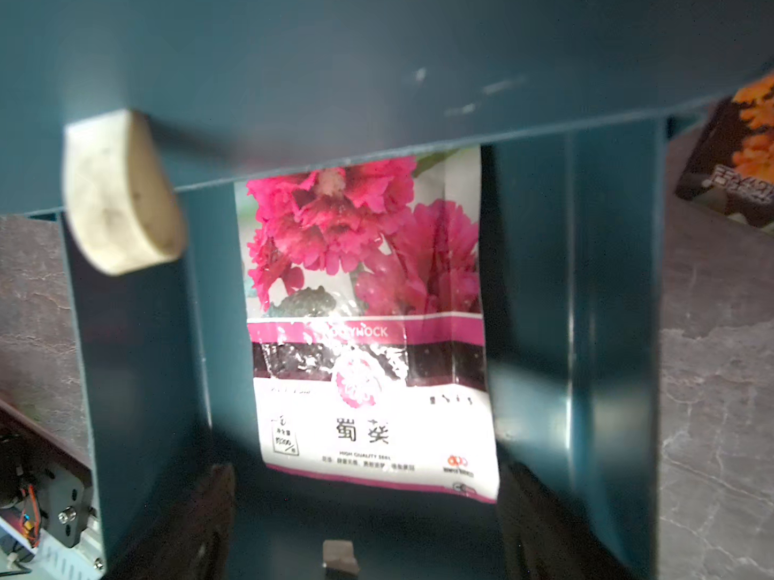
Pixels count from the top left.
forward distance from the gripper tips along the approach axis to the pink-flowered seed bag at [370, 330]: 2.6 in
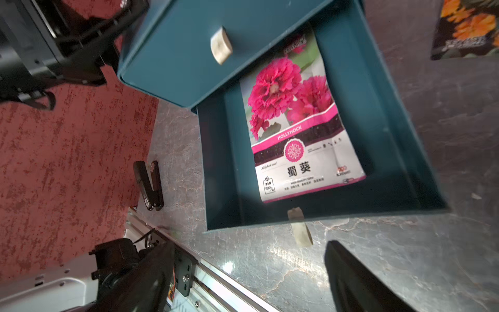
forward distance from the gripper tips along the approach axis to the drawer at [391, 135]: 3.2 in
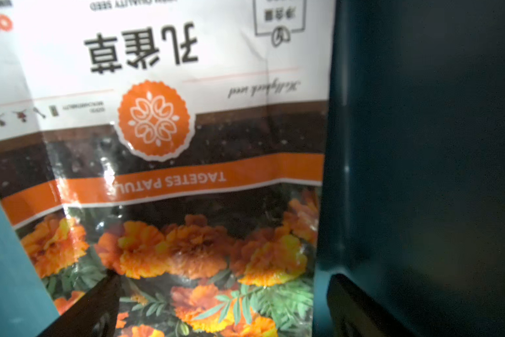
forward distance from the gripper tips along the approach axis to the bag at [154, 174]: 0.2 in
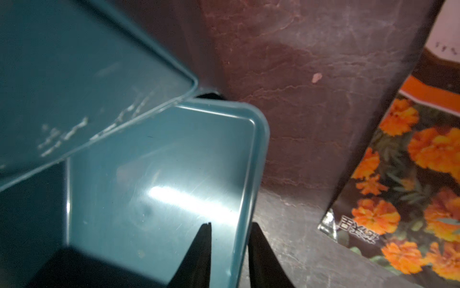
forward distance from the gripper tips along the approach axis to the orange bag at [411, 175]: 1.0 in
